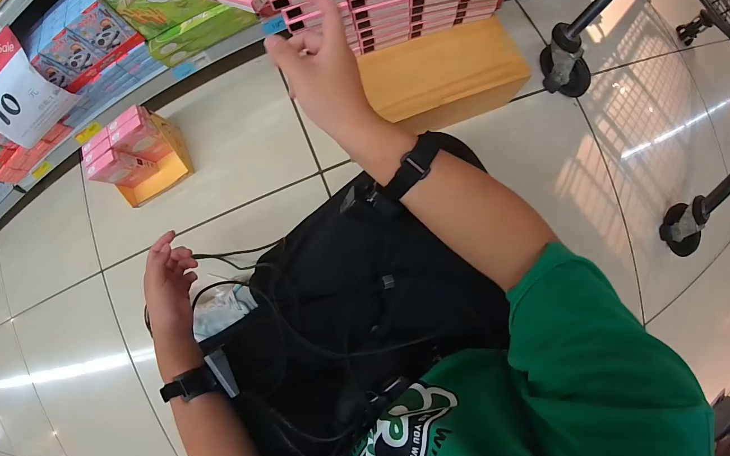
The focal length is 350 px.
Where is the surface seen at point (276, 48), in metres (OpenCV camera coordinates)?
(-0.081, -0.174, 0.291)

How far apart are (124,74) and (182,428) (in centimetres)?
61.7

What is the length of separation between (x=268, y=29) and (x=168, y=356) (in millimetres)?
572

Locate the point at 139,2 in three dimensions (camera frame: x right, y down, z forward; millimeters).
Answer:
(-340, -360, 366)

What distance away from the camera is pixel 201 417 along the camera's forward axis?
34.8cm

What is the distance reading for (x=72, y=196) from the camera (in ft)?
2.769

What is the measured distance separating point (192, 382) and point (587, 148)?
826 mm

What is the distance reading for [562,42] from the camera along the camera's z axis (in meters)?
0.491

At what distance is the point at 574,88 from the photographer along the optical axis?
0.573m

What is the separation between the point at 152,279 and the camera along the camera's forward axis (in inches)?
15.25

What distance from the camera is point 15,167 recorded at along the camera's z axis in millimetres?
483

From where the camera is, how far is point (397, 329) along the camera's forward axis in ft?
1.543

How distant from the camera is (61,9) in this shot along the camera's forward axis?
304 mm

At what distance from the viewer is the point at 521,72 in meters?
0.521

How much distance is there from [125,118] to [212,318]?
412 mm

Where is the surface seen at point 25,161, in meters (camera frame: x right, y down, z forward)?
(-0.781, -0.157, 0.495)
